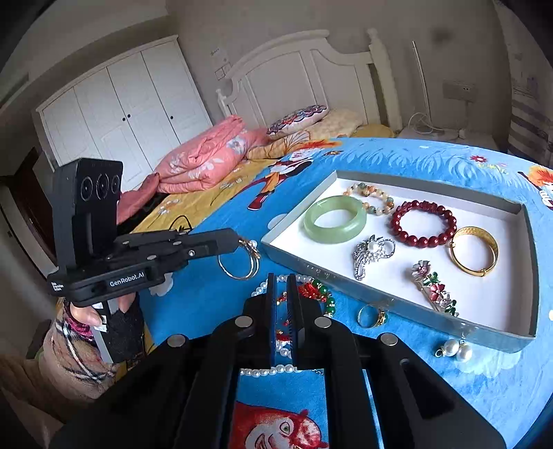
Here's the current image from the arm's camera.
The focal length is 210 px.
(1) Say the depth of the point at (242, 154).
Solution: 1.21 m
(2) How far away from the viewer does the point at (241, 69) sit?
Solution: 1.30 m
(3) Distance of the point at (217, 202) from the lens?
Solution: 0.88 m
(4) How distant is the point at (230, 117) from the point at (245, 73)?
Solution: 0.48 m
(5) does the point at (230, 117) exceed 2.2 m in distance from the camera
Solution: No
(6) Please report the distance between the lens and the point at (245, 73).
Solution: 1.31 m
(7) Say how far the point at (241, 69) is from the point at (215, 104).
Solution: 0.66 m
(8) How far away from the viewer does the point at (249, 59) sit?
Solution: 1.19 m
